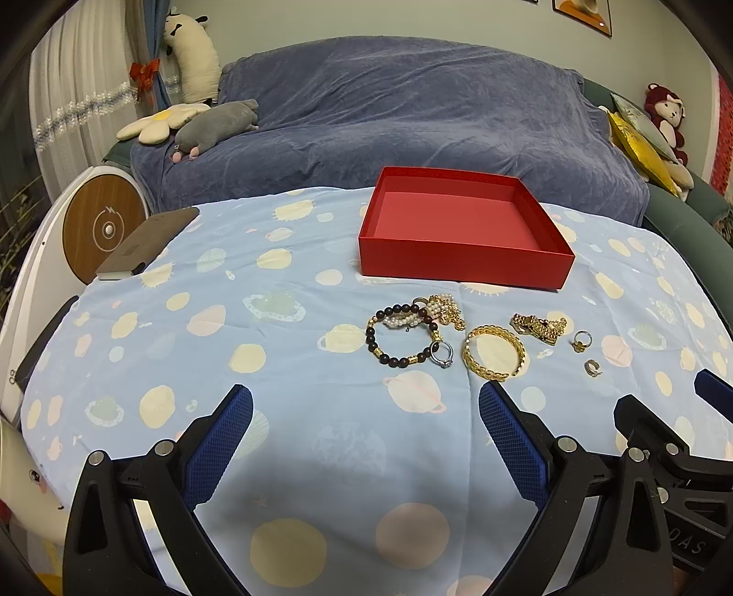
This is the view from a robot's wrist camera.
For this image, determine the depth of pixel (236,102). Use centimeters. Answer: about 98.1 cm
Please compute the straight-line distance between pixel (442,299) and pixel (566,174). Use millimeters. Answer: about 920 mm
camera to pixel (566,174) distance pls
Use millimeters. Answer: about 744 mm
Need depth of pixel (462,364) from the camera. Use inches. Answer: about 8.9 in
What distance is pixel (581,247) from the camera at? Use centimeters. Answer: about 35.1 cm
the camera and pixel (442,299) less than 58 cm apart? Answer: yes
